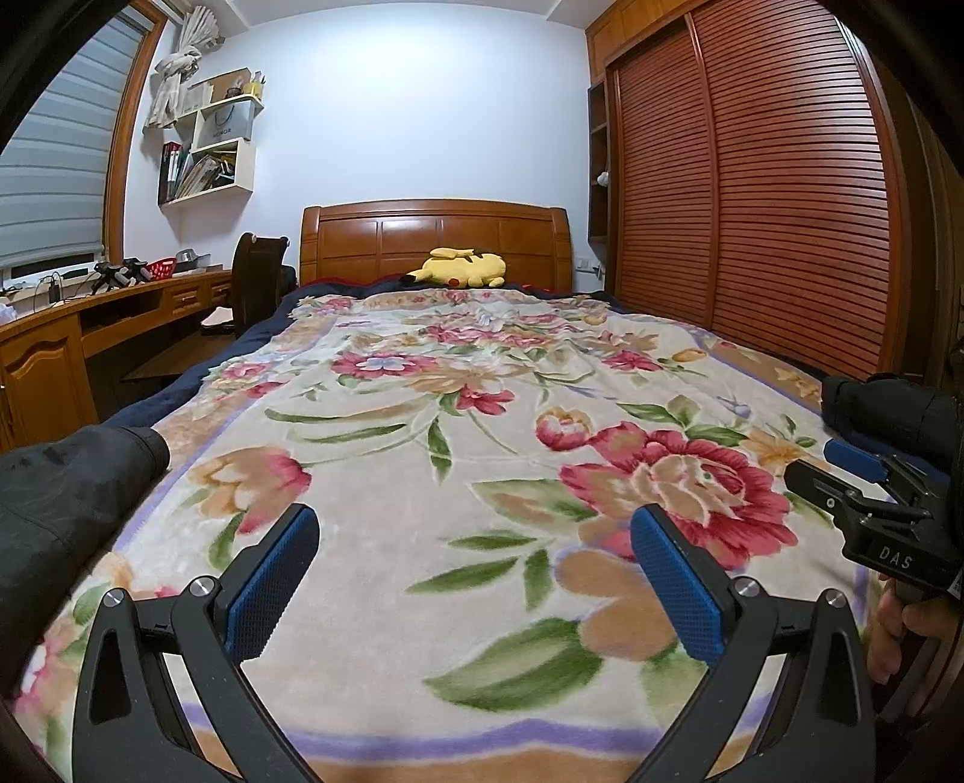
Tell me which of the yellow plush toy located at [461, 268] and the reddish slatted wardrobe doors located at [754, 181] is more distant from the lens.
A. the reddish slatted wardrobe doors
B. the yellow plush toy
B
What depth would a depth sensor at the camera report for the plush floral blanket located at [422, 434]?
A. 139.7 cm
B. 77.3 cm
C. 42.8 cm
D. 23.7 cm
C
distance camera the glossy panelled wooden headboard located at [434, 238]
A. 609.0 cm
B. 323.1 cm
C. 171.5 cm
C
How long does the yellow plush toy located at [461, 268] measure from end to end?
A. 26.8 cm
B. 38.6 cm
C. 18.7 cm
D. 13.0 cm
B
